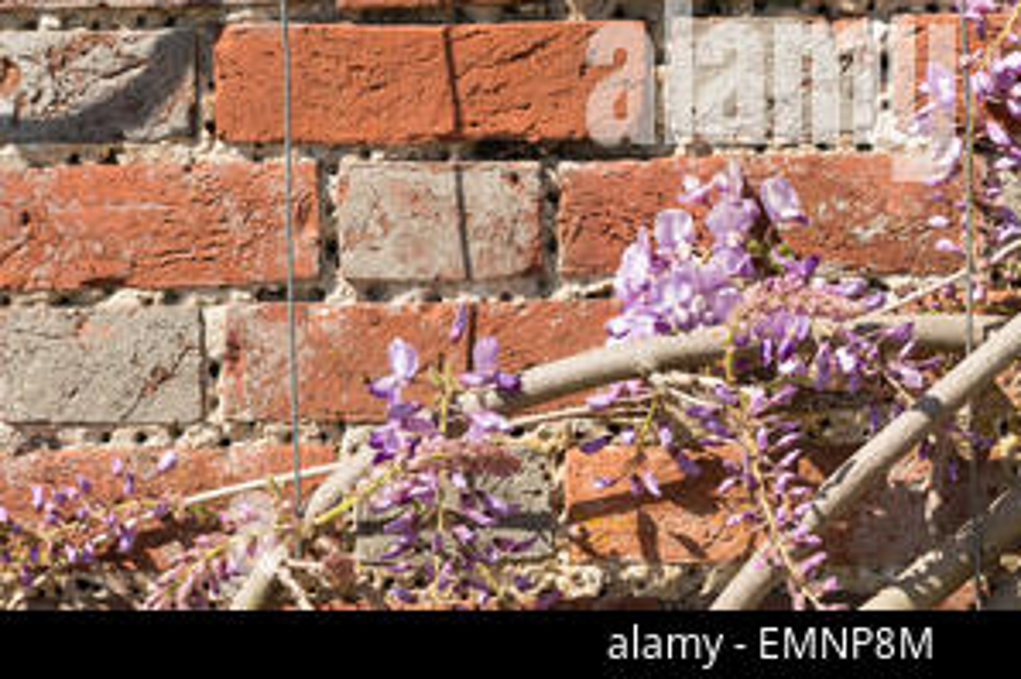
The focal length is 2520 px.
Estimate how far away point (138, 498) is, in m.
1.276
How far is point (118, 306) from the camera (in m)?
1.285
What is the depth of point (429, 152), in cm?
128.0
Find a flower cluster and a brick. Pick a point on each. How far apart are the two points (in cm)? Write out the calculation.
Flower cluster: at (443, 485), depth ≈ 122.9 cm
Brick: at (710, 512), depth ≈ 127.0 cm
Gap across the image ≈ 13.1 cm
Depth gap = 127.0 − 122.9 = 4.1 cm
Total distance = √(gap across the image² + depth gap²) = √(13.1² + 4.1²) = 13.7 cm
